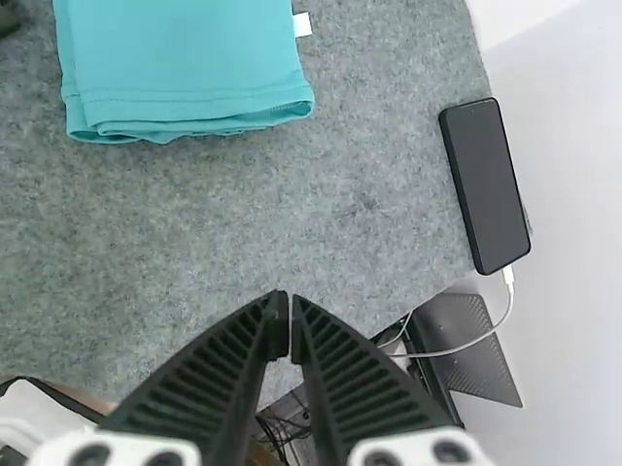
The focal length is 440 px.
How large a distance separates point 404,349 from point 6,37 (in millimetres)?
1121

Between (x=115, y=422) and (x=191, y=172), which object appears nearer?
(x=115, y=422)

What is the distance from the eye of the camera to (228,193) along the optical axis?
0.983 ft

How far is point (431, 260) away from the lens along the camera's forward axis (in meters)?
0.398

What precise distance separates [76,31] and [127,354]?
7.13 inches

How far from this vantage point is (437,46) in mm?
415

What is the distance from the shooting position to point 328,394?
0.091m

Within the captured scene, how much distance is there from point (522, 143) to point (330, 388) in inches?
30.82

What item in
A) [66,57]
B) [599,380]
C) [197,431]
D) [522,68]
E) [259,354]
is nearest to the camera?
[197,431]

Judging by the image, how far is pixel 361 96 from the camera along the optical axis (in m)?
0.364

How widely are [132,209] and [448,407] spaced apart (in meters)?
1.085

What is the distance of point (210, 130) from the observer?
0.268 meters

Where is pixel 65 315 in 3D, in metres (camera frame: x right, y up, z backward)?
(-0.142, -0.046, -0.246)

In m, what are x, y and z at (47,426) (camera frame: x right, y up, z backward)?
(-0.139, -0.099, -0.223)

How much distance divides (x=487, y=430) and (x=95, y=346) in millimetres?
1144

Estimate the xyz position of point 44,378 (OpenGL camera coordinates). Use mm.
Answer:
(-150, -79, -238)

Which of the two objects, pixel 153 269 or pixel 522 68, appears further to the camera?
pixel 522 68

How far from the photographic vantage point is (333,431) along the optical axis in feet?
0.268

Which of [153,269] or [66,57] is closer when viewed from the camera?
[66,57]

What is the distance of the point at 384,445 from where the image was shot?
7.4 cm

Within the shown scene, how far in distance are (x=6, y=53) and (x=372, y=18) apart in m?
0.269

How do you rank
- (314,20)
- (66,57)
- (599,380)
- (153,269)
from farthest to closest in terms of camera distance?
(599,380)
(314,20)
(153,269)
(66,57)

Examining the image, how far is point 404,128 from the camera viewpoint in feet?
1.271
